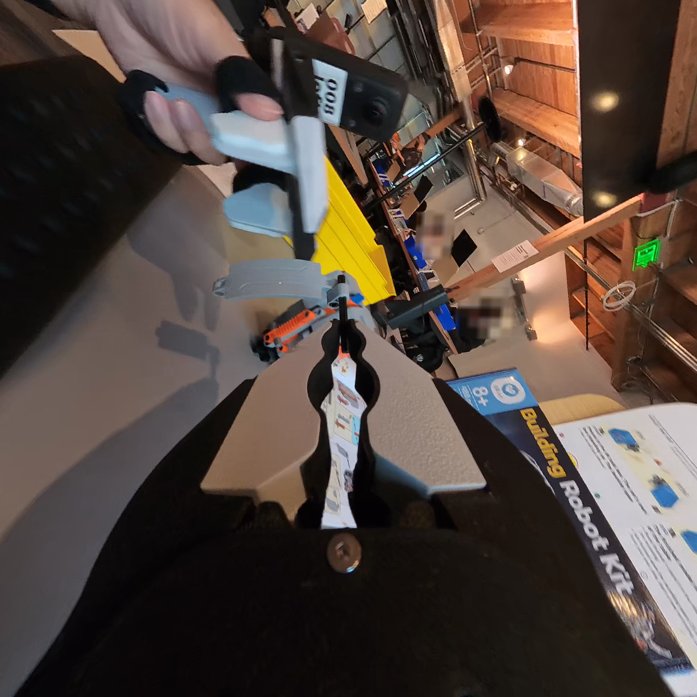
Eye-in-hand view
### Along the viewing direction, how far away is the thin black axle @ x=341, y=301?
roughly 0.15 metres

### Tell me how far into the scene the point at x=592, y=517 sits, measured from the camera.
roughly 0.33 metres

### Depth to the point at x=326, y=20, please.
roughly 2.07 metres

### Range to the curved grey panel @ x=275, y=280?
roughly 0.16 metres

